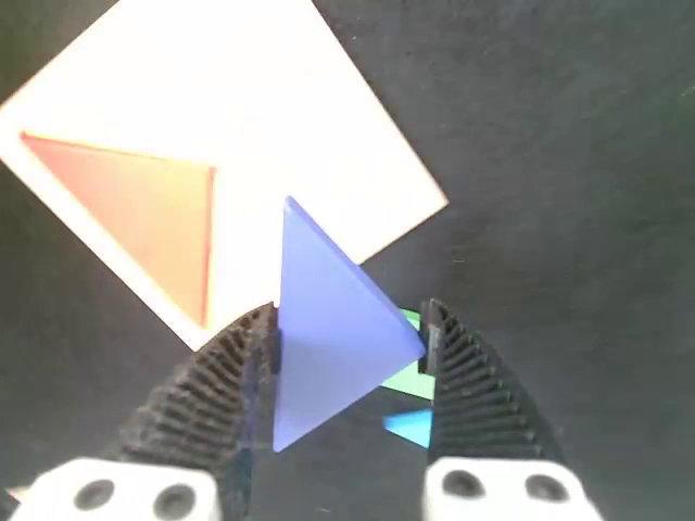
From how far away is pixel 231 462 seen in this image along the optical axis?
81mm

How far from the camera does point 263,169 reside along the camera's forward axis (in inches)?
7.39

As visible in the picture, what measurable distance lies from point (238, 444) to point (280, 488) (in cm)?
18.6

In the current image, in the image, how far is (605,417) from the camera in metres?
0.24

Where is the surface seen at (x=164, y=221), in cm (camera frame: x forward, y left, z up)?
(18.8, 6.7, 1.2)

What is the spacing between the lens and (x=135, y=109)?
178 mm

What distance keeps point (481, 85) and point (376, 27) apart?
4.4cm

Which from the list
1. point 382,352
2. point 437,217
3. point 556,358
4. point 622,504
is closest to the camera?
point 382,352

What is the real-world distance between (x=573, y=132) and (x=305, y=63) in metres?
0.10

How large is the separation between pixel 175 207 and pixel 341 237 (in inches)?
2.54

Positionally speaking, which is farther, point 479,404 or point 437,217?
point 437,217

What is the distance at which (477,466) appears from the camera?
77mm

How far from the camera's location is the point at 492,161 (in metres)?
0.19

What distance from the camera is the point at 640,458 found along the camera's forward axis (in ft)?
0.82

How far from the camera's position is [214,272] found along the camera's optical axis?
200 mm

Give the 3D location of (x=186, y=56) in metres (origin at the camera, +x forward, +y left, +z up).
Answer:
(0.173, 0.054, 0.069)

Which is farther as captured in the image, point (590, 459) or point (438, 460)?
point (590, 459)

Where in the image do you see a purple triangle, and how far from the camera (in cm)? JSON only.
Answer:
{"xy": [326, 325], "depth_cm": 12.0}
